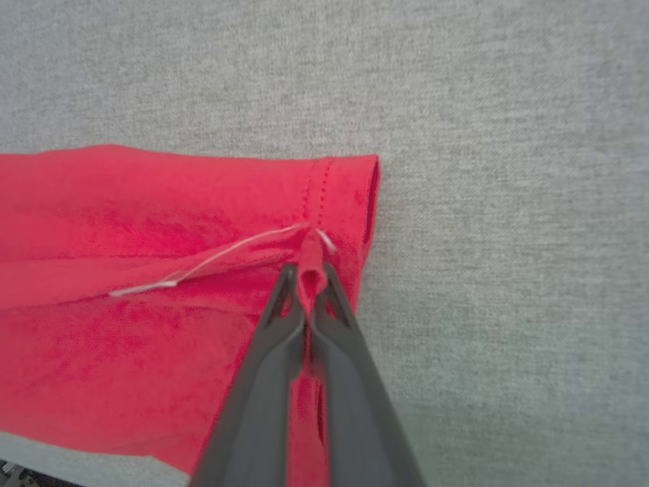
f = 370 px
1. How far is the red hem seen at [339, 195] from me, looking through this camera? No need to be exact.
approximately 4 inches
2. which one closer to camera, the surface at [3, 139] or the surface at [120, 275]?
the surface at [120, 275]
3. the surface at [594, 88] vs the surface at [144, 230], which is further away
the surface at [144, 230]
